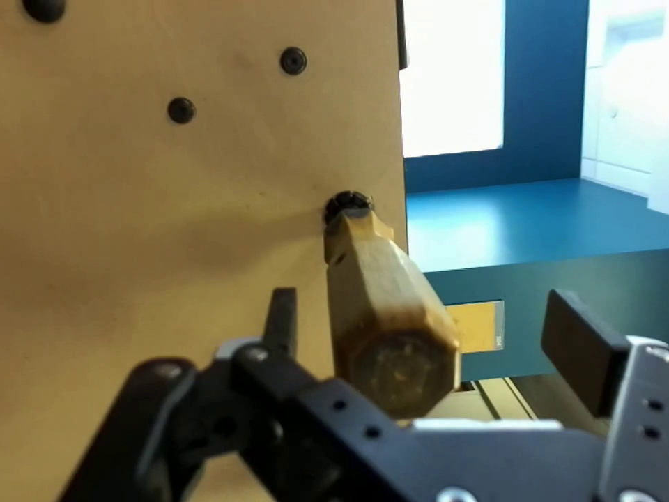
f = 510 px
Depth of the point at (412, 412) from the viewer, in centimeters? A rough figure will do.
14 cm
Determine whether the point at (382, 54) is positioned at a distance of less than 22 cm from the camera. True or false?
false
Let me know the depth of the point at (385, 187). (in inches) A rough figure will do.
12 in
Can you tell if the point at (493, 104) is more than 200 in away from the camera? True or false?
false
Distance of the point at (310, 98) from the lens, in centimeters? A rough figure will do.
28 cm
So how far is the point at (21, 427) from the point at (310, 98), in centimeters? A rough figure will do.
29 cm
